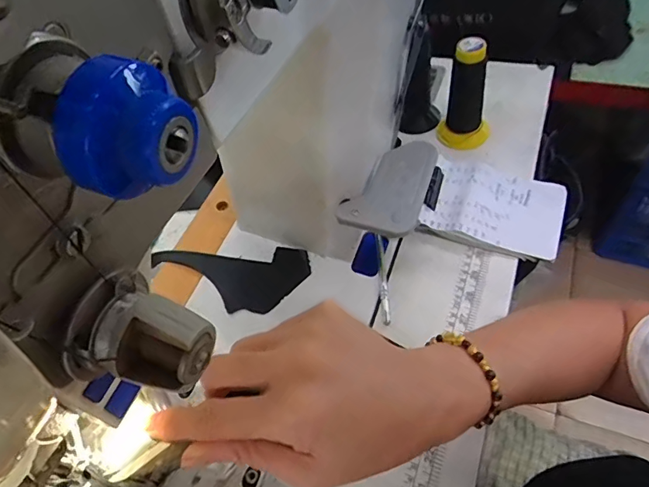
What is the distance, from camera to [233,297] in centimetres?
46.7

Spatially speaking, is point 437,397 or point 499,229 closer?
point 437,397

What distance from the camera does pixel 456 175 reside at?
548mm

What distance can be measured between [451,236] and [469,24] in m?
0.46

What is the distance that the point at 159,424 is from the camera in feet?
0.70

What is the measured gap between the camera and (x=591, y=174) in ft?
3.52

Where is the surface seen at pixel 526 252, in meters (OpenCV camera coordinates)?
(0.207, 0.009, 0.473)

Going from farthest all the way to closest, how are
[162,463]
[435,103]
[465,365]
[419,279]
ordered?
1. [435,103]
2. [419,279]
3. [465,365]
4. [162,463]

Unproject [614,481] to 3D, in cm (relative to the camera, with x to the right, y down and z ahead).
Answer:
(31.0, 25.4, 49.2)

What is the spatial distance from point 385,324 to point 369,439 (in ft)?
0.85

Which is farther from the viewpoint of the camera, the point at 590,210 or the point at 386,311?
the point at 590,210

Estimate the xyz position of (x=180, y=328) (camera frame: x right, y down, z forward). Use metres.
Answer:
(-0.034, 0.020, 0.107)

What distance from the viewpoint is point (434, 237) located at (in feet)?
1.66

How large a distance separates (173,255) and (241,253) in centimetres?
7.8

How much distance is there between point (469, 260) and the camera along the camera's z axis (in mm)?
485

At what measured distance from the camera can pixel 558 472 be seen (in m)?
0.52

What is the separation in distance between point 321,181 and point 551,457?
0.43m

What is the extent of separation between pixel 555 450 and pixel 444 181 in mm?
352

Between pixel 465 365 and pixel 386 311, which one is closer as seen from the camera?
pixel 465 365

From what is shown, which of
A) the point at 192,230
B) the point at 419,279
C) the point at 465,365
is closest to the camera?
the point at 465,365

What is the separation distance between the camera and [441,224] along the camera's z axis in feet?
1.64

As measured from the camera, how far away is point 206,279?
482 millimetres

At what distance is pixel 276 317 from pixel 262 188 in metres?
0.13
